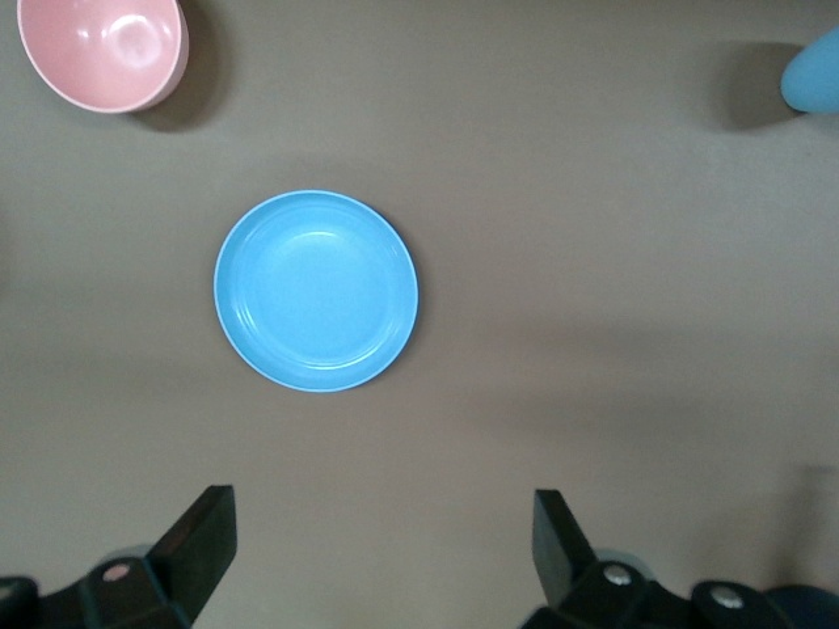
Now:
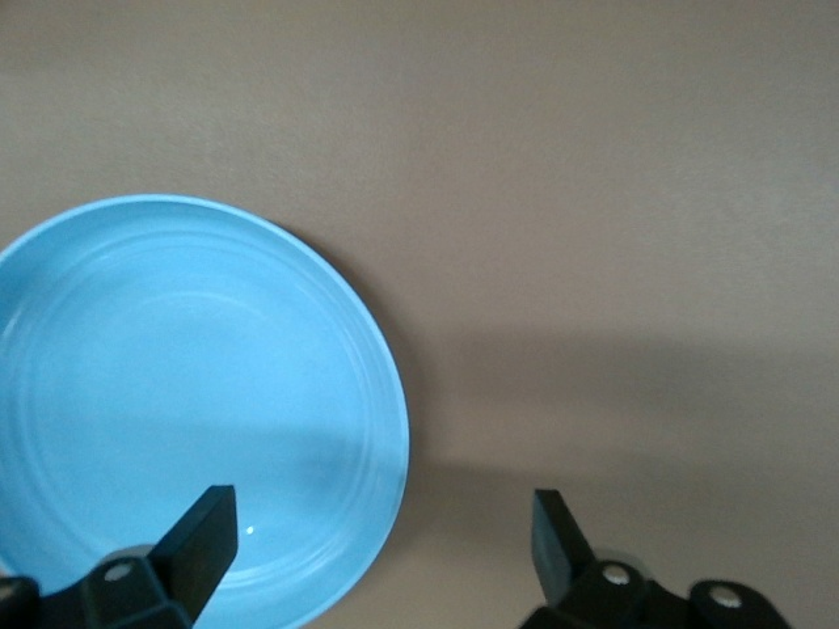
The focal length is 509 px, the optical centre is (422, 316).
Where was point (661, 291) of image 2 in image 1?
[527, 220]
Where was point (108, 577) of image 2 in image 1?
on the gripper
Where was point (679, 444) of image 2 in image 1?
[540, 290]
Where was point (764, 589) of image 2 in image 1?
[582, 355]
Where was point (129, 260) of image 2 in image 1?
[289, 217]
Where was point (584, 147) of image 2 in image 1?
[489, 157]
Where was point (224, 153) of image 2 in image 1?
[329, 167]
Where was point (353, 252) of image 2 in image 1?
[389, 209]
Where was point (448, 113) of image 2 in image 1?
[429, 144]
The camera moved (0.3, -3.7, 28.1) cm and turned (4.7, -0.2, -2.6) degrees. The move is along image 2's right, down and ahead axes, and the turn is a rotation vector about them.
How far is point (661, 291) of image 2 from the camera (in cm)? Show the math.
Same point in image 1: (527, 220)
Lens distortion: small
Corrected for the turn = (527, 220) rotated by (-4.7, 0.2, 2.6) degrees = (531, 267)
Parallax in x = 531 − 661 = -130 px
Pixels from centre = 531 − 422 = 109 px
Depth = (focal length × move right − pixels from centre × move ahead) ÷ parallax = (509 × 0.3 − 109 × 28.1) ÷ (-130) = (152.7 − 3062.9) ÷ (-130) = -2910.2 ÷ (-130) = 22.4 cm
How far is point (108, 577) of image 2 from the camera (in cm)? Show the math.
Same point in image 1: it moves with the camera, so can't triangulate
Depth by eye ≈ 10.2 cm
